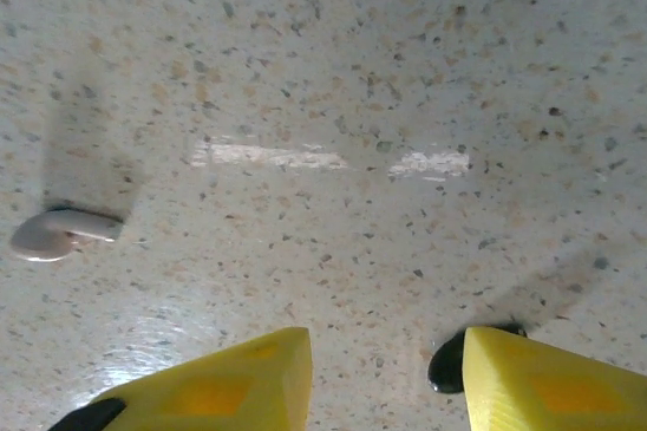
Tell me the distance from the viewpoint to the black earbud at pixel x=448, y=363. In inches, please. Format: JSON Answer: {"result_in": 5.5}
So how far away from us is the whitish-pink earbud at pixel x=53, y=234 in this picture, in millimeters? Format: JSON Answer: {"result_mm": 134}
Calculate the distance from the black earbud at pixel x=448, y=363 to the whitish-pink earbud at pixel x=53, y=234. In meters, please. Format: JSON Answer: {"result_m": 0.123}
